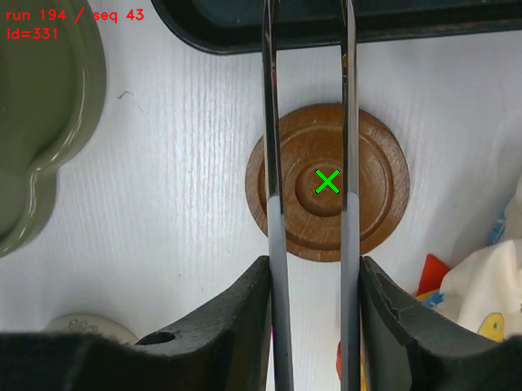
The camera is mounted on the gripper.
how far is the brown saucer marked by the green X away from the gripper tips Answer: It measures 122 millimeters.
